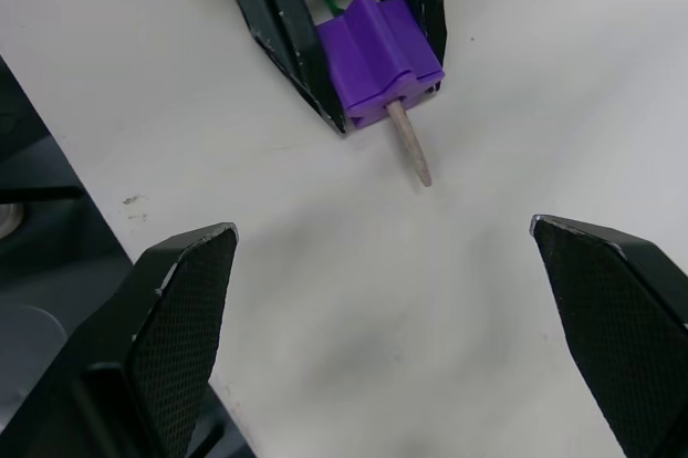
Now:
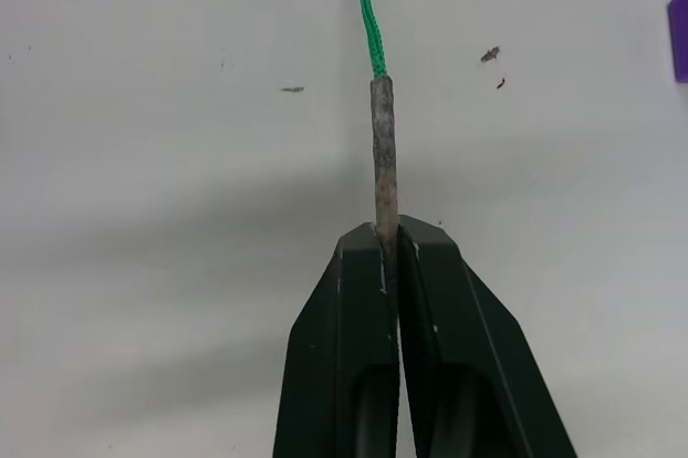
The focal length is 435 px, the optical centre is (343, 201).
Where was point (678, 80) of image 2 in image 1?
out of view
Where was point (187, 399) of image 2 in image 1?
[348, 234]
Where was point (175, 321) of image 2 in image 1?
[315, 185]
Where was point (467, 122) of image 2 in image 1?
out of view
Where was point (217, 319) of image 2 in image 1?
[343, 172]
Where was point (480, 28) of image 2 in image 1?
out of view
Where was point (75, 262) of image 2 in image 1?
[229, 173]
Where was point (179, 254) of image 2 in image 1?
[296, 139]
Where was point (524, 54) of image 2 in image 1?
out of view
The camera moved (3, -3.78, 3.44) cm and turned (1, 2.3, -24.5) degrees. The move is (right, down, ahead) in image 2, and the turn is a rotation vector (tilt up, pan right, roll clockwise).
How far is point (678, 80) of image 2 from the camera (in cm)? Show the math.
Match in image 1: out of view, so can't triangulate
Depth by eye ≈ 14.3 cm
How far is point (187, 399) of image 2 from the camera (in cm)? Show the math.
Match in image 1: (348, 234)
Lens distortion: small
With the camera's turn undone = (348, 234) rotated by (-1, -2.3, 24.5) degrees = (315, 237)
Shift in y = 237 - 399 = -162 px
Pixels from centre = 237 - 201 = 36 px
Depth = (focal length * move down - pixels from centre * move ahead) / shift = (435 * (-3.78) - 36 * 3.44) / (-162) = (-1644.3 - 123.84) / (-162) = -1768.14 / (-162) = 10.9 cm
